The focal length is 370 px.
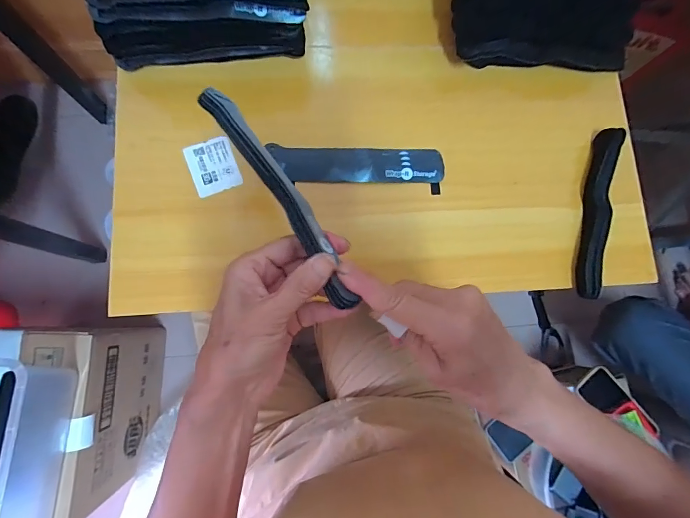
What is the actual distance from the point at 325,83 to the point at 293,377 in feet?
1.26

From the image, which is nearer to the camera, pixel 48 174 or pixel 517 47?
pixel 517 47

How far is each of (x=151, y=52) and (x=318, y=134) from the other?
19.7 cm

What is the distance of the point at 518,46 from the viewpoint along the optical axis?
1.350 ft

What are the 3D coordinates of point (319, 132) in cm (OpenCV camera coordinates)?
(-2.9, -14.5, 41.8)

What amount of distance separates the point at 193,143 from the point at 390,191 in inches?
8.88

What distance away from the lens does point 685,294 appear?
937 mm

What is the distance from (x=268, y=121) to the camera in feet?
1.35

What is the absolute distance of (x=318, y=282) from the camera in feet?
0.74

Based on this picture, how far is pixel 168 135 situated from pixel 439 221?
315 mm

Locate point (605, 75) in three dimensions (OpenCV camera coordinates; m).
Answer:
(0.325, -0.229, 0.457)

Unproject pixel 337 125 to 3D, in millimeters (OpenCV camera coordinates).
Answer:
(-8, -154, 423)

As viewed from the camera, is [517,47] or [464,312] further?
[517,47]

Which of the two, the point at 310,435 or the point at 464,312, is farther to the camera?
the point at 310,435

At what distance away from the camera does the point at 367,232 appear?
1.272 feet

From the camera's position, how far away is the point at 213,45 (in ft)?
1.32

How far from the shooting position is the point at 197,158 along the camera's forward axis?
393mm

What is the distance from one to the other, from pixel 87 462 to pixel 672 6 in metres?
1.34

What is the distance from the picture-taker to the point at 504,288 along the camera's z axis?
40.7 centimetres

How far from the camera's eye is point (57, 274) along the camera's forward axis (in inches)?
32.14

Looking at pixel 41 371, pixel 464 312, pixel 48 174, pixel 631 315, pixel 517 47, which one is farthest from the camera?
pixel 48 174

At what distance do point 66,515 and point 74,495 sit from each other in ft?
0.08

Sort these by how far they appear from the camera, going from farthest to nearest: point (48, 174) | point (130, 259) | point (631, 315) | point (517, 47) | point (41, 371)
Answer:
1. point (48, 174)
2. point (631, 315)
3. point (41, 371)
4. point (517, 47)
5. point (130, 259)
